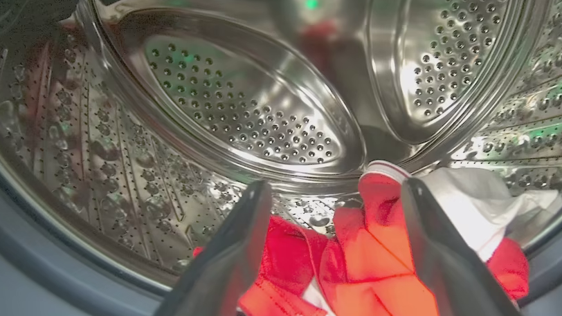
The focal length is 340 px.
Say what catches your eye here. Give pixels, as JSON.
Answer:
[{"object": "clothes", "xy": [371, 279]}, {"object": "drum", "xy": [239, 93]}]

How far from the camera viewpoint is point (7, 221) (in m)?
0.207

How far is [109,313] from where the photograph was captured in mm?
209

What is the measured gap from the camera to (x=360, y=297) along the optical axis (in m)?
0.160

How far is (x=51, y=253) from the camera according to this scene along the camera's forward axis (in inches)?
8.47
